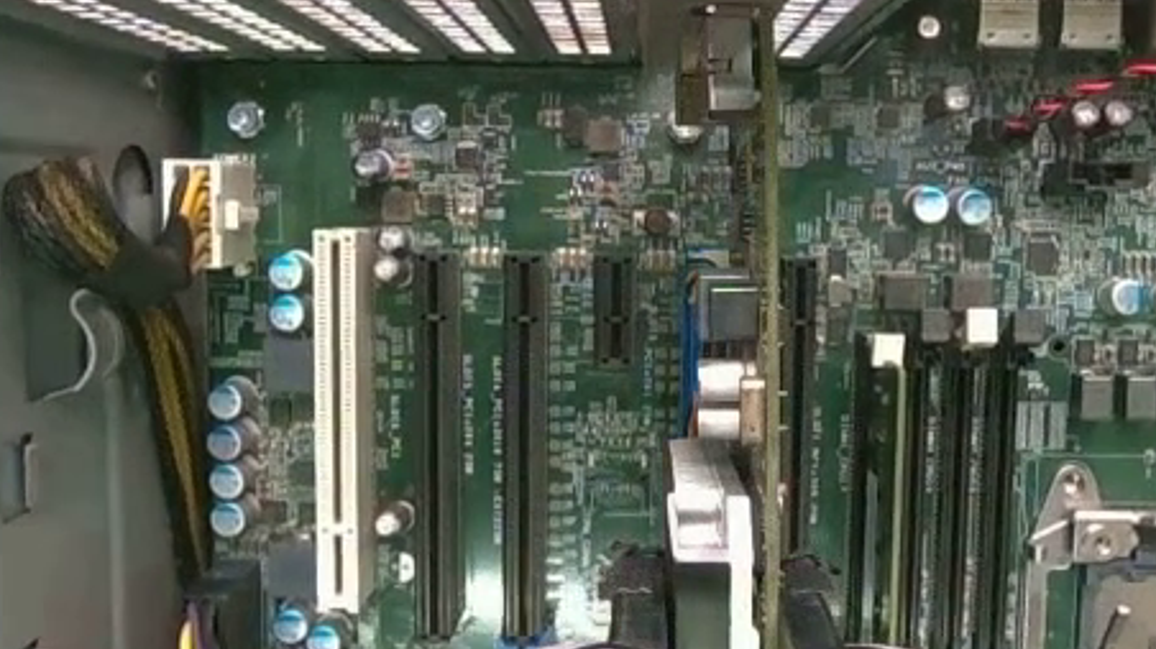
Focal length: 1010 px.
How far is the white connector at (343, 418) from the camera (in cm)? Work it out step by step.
Real span ≈ 8.5 cm
Opposite edges: (343, 228), (343, 609)
Span in pixels = 609 − 228 = 381 px
Depth = focal length × real span ÷ span in pixels = 1010 × 8.5 ÷ 381 = 22.5 cm
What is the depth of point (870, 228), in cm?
23.3
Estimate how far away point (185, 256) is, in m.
0.19
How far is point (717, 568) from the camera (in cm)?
13.2
